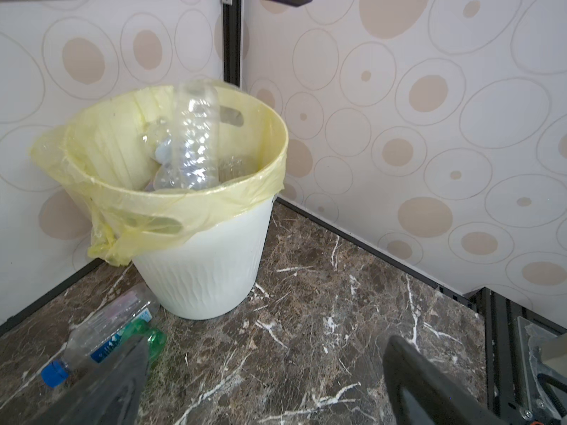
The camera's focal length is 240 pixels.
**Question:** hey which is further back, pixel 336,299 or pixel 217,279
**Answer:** pixel 336,299

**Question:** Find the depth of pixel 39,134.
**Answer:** 33.2 centimetres

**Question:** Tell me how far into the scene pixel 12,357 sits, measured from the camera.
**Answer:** 33.9 centimetres

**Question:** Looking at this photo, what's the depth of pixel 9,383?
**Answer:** 32.0 centimetres

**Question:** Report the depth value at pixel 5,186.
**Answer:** 32.3 centimetres

